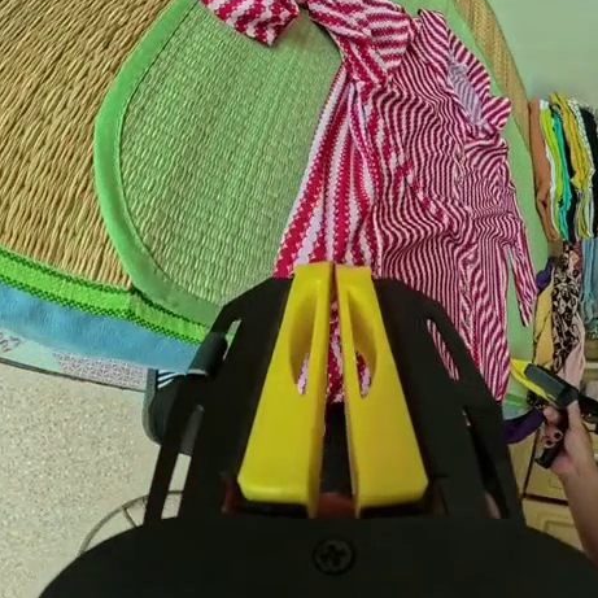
Between the spot at x=130, y=445 and the spot at x=529, y=332, the one lying at greater depth is the spot at x=529, y=332.
The range from the camera to the spot at x=66, y=178 is 17.6 cm.
The spot at x=529, y=332 and the spot at x=130, y=445 sit about 106.7 cm from each other.
The z-distance from the camera to the spot at x=496, y=161 is 66.4 cm.
The distance between the lens and the spot at x=362, y=208 is 33.3 cm.
